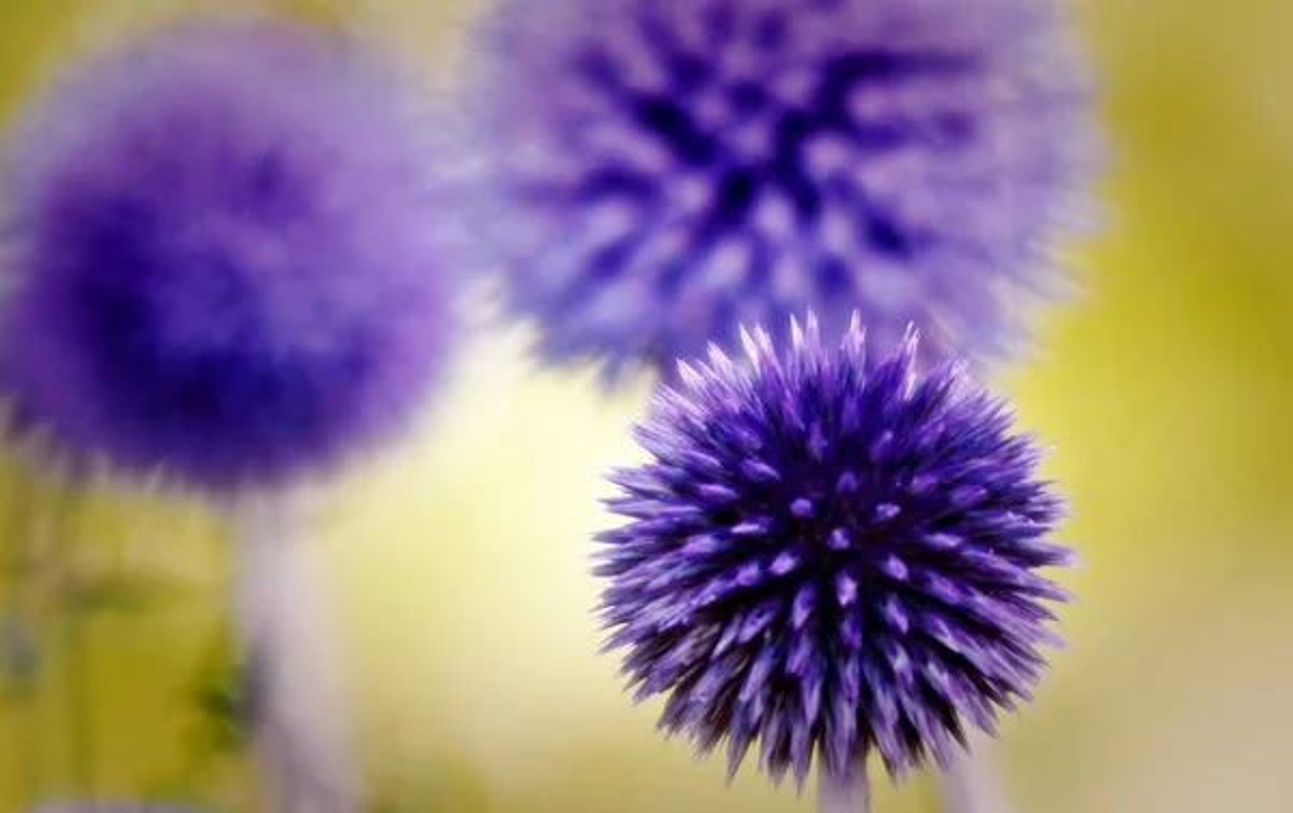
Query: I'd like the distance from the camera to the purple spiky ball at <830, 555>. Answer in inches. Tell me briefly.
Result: Measured from the camera, the purple spiky ball at <830, 555> is 6.9 in away.
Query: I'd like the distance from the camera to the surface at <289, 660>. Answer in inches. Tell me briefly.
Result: Measured from the camera, the surface at <289, 660> is 9.0 in away.
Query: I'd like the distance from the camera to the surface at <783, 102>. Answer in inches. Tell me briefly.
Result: Measured from the camera, the surface at <783, 102> is 8.1 in away.
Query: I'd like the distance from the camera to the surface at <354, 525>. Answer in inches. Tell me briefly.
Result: Measured from the camera, the surface at <354, 525> is 9.1 in away.
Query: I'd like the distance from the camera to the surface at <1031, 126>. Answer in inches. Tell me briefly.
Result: Measured from the camera, the surface at <1031, 126> is 8.4 in away.
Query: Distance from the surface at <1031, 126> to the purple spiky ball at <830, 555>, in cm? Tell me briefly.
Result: distance from the purple spiky ball at <830, 555> to the surface at <1031, 126> is roughly 6.1 cm
